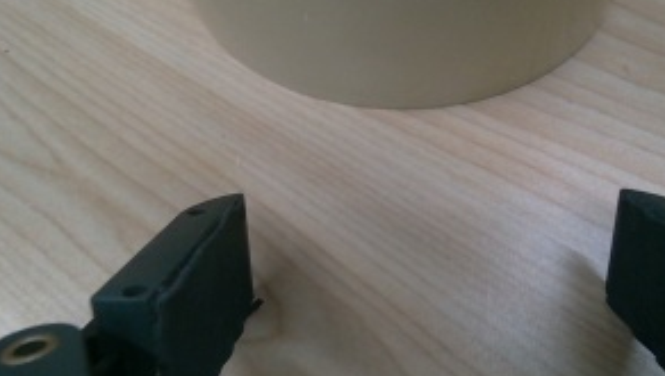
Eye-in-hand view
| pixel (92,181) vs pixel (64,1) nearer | pixel (92,181) |
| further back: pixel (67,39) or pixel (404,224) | pixel (67,39) |
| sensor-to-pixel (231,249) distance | 8 cm |
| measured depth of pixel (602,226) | 11 cm |
